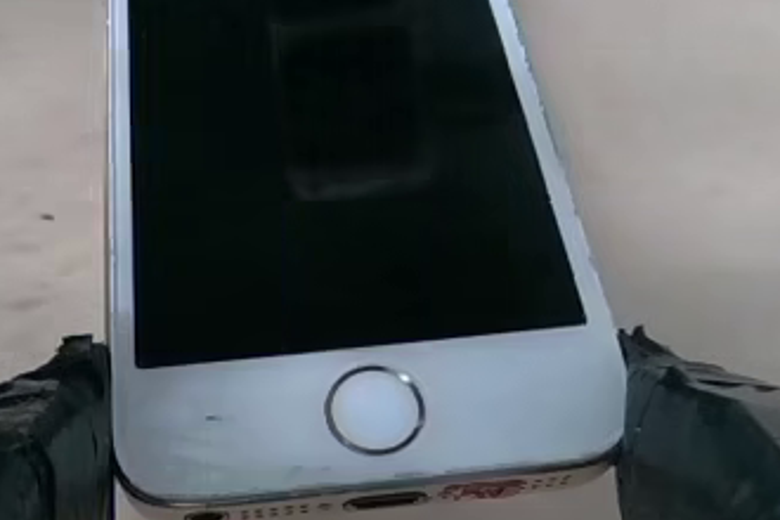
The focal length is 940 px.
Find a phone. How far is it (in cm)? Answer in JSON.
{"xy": [348, 114], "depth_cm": 11.8}
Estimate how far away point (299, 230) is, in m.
0.109
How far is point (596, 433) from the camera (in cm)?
9.5
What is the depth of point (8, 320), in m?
0.130
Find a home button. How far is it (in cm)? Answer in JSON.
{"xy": [374, 407], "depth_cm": 9.7}
